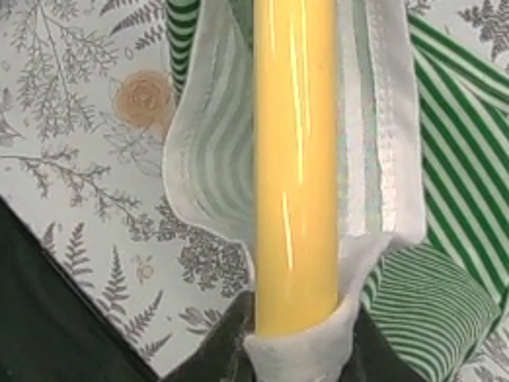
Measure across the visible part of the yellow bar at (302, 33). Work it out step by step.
Physical size ≈ 1.1 cm
Endpoints: (256, 34), (334, 33)
Apparent size = √((334 - 256)² + (34 - 33)²) = 78 px
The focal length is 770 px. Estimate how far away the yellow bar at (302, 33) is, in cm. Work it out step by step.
Distance = focal length · physical size / apparent size = 770 · 1.1 / 78 = 10.9 cm
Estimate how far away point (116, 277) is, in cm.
48.7
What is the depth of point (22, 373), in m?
0.48
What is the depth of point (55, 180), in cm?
50.8
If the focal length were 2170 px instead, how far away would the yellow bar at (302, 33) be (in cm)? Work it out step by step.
Distance = focal length · physical size / apparent size = 2170 · 1.1 / 78 = 30.6 cm
